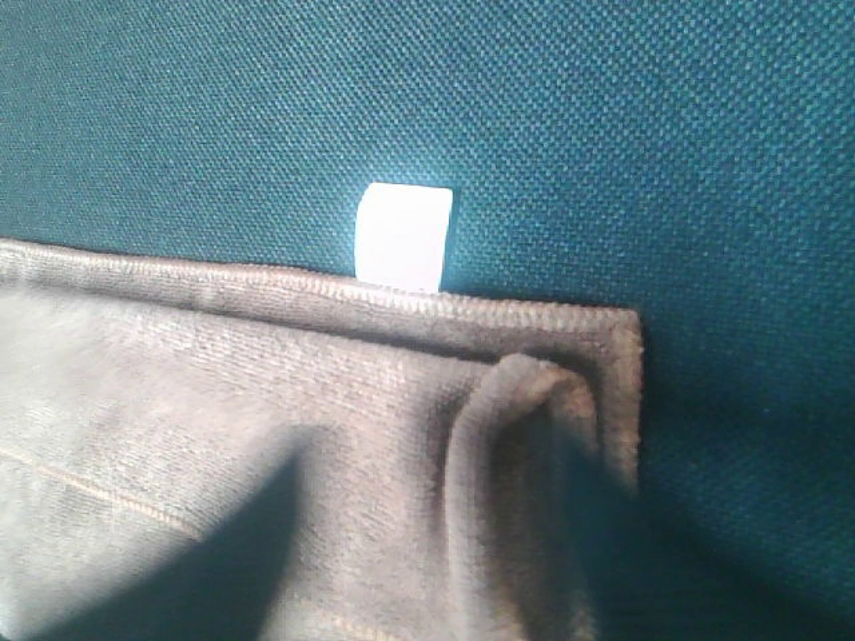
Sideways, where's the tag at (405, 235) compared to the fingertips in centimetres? left: 0.4
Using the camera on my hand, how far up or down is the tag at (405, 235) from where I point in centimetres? up: 2.9
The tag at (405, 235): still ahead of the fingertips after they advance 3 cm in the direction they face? yes
